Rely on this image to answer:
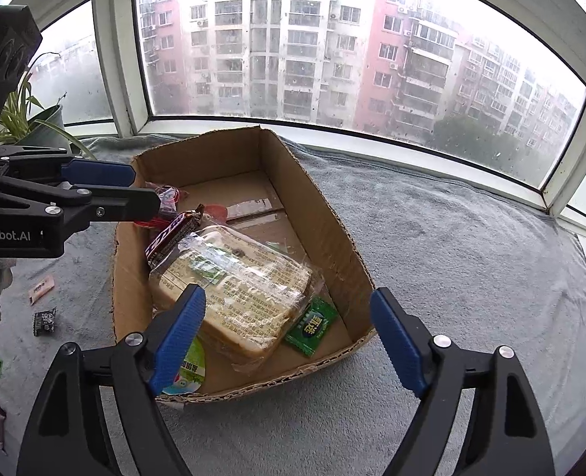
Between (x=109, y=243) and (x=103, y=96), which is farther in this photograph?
(x=103, y=96)

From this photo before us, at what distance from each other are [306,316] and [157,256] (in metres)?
0.133

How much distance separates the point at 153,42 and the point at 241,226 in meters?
0.341

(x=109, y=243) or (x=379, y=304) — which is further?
(x=109, y=243)

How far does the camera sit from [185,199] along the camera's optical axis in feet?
0.894

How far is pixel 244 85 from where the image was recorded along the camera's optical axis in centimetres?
32.4

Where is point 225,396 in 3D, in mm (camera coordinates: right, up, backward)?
(-33, -82, -107)

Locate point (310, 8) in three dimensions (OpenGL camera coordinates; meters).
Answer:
(0.025, 0.293, -0.222)

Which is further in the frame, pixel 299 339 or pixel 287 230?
pixel 287 230

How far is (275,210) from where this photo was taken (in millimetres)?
270

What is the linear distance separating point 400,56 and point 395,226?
9.22 inches

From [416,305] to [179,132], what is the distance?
0.409 m

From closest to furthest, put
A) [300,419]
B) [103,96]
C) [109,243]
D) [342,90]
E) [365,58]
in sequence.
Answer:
[300,419] → [109,243] → [365,58] → [342,90] → [103,96]

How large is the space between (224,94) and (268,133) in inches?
5.74

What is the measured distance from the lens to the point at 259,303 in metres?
0.163

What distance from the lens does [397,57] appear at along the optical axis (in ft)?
0.837

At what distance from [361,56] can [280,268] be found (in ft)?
0.972

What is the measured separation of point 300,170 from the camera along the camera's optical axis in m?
0.227

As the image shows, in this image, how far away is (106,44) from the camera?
0.696ft

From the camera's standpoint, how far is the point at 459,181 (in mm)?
336

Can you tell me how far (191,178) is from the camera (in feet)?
0.933

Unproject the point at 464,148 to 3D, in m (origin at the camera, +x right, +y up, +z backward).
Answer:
(0.294, 0.146, -0.335)

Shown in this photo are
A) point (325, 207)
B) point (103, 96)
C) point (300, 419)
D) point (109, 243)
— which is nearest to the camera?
point (300, 419)
